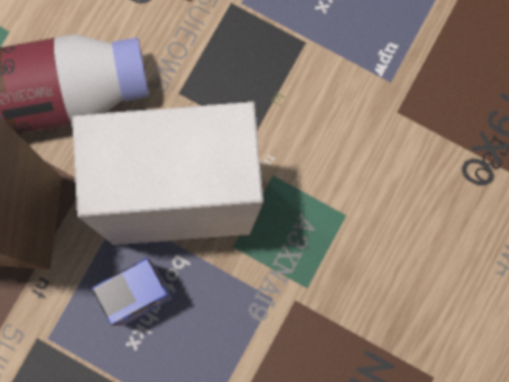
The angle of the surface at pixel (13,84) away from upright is 78 degrees.
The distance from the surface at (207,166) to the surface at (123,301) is 9.0 centimeters.
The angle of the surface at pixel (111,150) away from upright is 90 degrees.
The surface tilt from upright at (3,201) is 0 degrees.
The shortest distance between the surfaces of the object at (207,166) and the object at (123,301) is 1.2 centimeters.
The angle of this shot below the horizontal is 80 degrees.
